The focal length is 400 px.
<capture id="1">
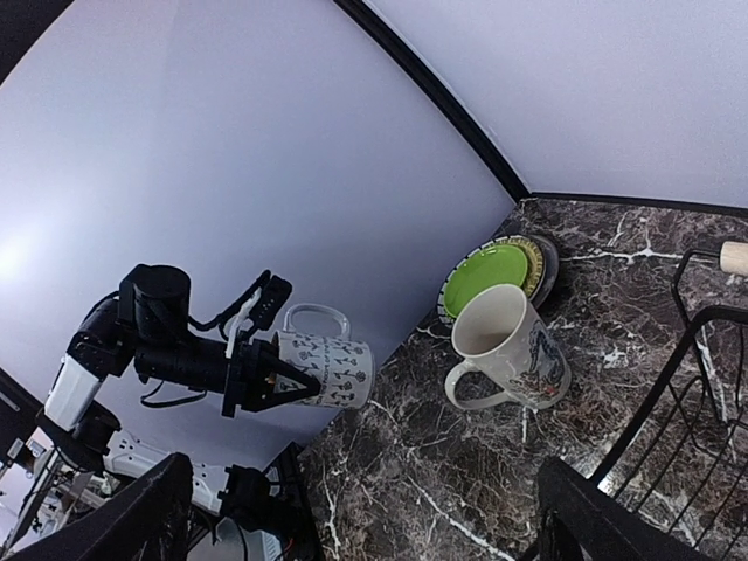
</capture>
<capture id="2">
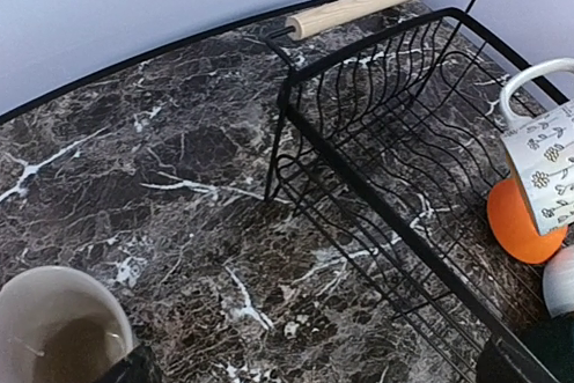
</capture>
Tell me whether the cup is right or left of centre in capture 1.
right
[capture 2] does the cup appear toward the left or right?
left
